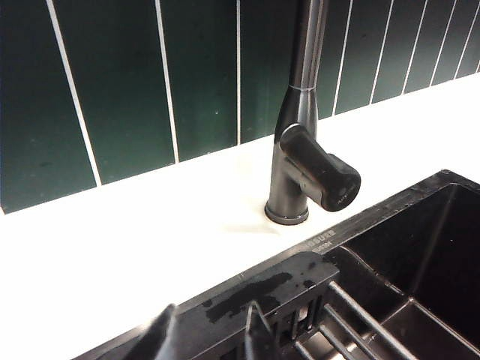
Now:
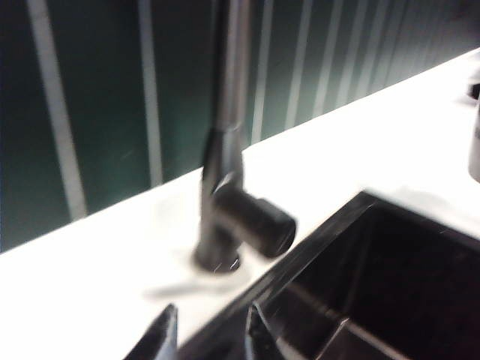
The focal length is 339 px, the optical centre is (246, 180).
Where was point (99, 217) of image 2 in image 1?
[192, 163]
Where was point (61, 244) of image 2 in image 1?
[163, 180]
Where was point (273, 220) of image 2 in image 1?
[335, 169]
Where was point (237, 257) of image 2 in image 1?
[305, 211]
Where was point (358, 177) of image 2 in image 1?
[443, 156]
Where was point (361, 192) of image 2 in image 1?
[441, 170]
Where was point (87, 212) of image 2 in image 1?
[183, 158]
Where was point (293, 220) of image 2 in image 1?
[357, 176]
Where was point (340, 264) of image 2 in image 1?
[410, 238]
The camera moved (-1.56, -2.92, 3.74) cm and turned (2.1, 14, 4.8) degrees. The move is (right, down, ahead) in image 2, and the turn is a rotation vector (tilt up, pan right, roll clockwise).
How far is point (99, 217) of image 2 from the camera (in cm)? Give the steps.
Same point in image 1: (192, 163)
Lens distortion: small
Without the rotation = (192, 163) rotated by (-2.1, -14, -4.8) degrees = (101, 183)
Parallax in y = 183 - 217 = -34 px
Pixels from centre = 183 - 180 = 3 px
Depth = (focal length * move down - pixels from centre * move ahead) / parallax = (339 * (-2.92) - 3 * 3.74) / (-34) = (-989.88 - 11.22) / (-34) = -1001.1 / (-34) = 29.4 cm
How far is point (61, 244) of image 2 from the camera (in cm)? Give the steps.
Same point in image 1: (163, 180)
Lens distortion: small
Without the rotation = (163, 180) rotated by (-2.1, -14, -4.8) degrees = (68, 204)
Parallax in y = 204 - 244 = -40 px
Pixels from centre = 204 - 180 = 24 px
Depth = (focal length * move down - pixels from centre * move ahead) / parallax = (339 * (-2.92) - 24 * 3.74) / (-40) = (-989.88 - 89.76) / (-40) = -1079.64 / (-40) = 27.0 cm
